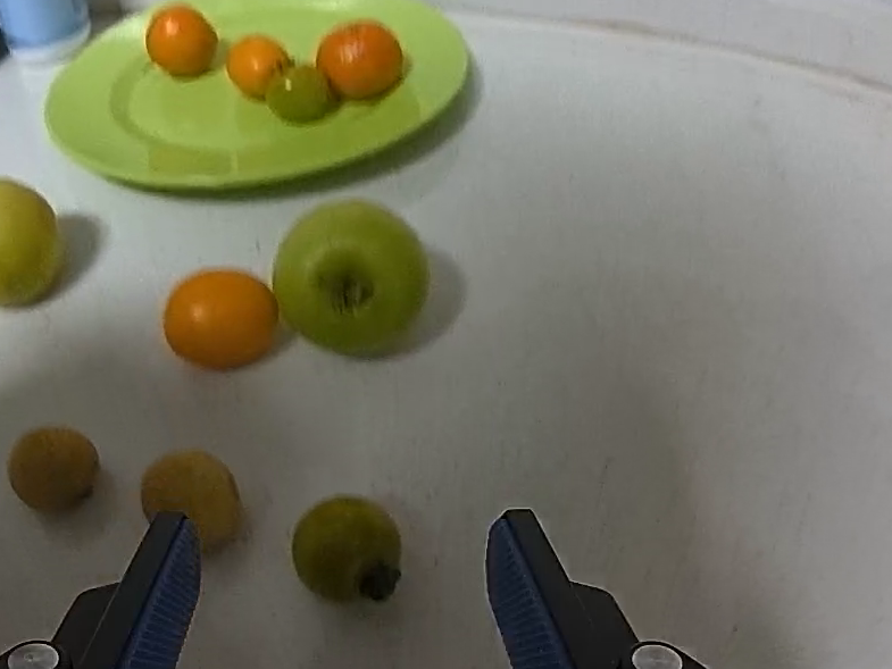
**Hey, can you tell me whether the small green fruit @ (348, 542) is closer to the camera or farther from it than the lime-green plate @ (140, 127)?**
closer

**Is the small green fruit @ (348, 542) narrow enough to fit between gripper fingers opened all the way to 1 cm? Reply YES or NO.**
NO

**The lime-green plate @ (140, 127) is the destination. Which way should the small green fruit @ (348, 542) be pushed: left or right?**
left

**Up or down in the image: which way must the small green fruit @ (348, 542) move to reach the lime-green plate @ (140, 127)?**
up

